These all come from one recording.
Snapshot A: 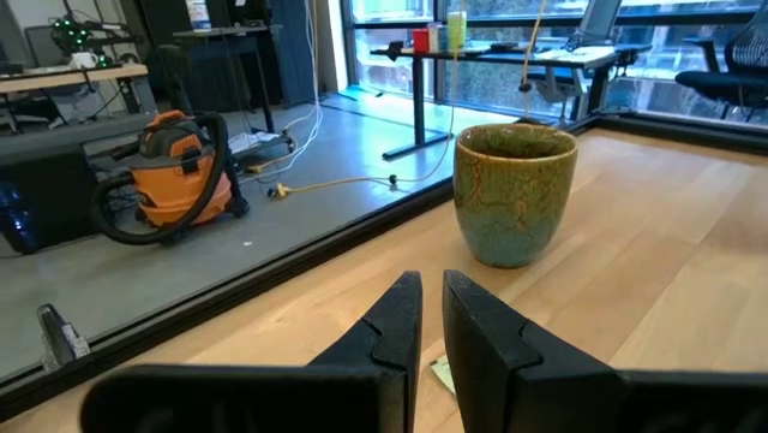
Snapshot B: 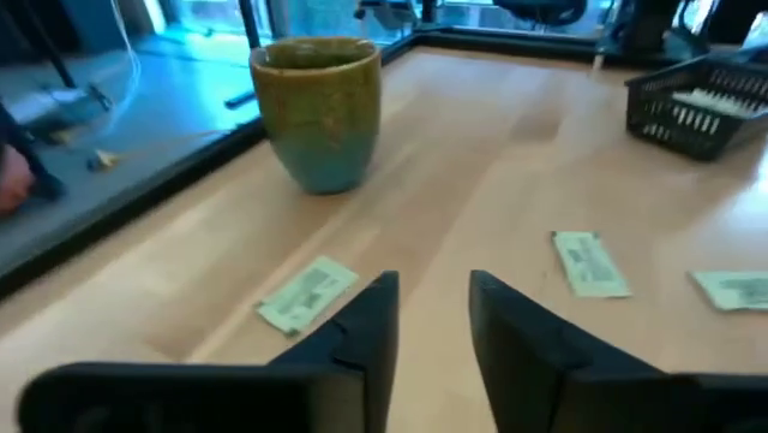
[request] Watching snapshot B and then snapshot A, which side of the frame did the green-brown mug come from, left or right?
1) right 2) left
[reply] 2)
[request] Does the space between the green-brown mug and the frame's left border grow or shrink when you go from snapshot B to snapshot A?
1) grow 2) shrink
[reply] 1)
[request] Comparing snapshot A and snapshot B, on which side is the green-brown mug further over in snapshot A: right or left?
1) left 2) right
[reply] 2)
